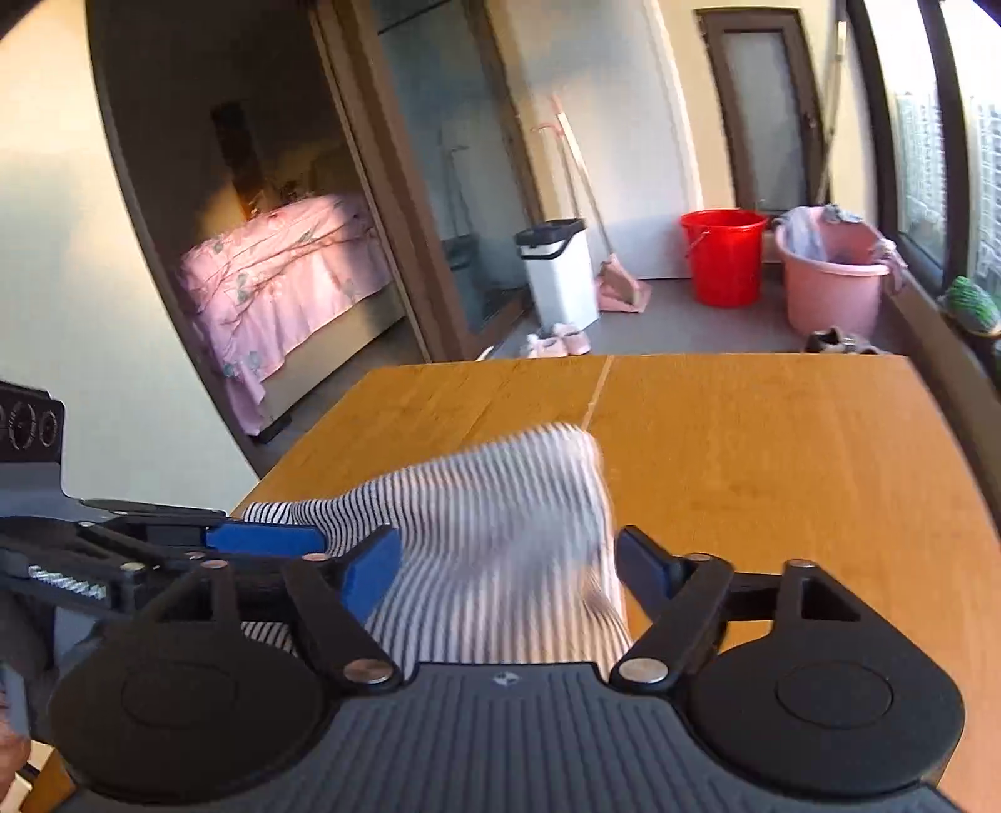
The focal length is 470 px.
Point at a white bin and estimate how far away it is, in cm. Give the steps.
Pixel: (557, 276)
Edges: (548, 221), (566, 324)
Apparent size = sqrt((566 - 548)**2 + (324 - 221)**2) = 105 px
Physical size ~ 37.1 cm
Distance from the camera = focal length * physical size / apparent size = 470 * 37.1 / 105 = 166.1 cm
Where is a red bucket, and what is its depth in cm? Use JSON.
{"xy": [722, 257], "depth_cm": 146.1}
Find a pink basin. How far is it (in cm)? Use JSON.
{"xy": [832, 276], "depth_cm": 106.8}
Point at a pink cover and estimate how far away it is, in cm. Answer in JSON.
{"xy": [281, 269], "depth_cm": 147.1}
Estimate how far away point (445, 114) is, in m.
1.680
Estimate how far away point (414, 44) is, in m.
1.553
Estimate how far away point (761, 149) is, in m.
1.416
